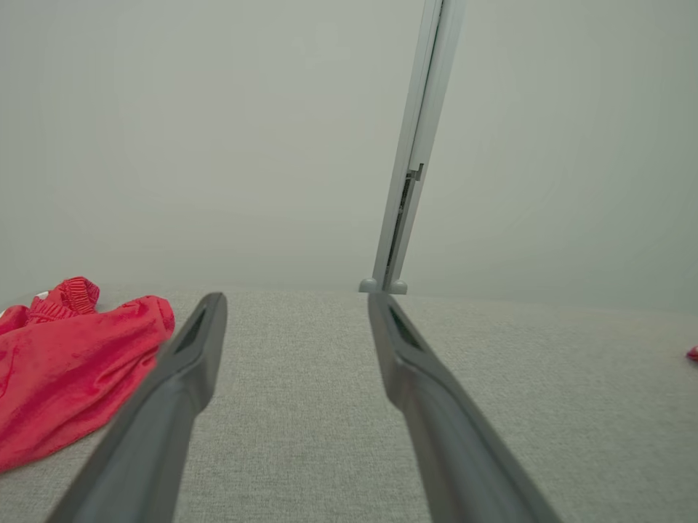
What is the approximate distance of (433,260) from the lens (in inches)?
33.07

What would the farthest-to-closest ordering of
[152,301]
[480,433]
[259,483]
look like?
1. [152,301]
2. [259,483]
3. [480,433]

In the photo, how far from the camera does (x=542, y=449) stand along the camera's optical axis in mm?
271

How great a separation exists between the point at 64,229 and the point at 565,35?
3.396 ft

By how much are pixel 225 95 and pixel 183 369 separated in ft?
2.159

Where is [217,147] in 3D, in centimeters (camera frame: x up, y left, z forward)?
(21.5, 24.9, 65.1)

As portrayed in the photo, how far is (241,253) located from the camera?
750mm

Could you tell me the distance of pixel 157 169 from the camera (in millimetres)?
645

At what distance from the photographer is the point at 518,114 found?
0.730m

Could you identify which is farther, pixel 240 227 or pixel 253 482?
pixel 240 227

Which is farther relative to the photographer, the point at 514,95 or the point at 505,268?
the point at 505,268

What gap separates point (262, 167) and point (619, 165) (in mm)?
750

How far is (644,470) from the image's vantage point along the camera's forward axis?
0.270 meters

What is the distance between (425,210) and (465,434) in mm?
748

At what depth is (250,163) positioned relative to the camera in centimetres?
67.6

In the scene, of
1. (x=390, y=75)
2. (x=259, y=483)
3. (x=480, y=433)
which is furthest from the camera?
(x=390, y=75)

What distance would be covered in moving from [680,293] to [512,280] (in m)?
0.468

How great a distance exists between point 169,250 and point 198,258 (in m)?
0.062

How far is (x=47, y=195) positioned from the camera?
2.041 feet

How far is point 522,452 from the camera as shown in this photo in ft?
0.872

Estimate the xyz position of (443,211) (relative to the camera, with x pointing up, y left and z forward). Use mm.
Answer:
(105, -199, 794)

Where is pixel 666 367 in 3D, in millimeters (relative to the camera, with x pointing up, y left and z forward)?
(-111, -330, 405)
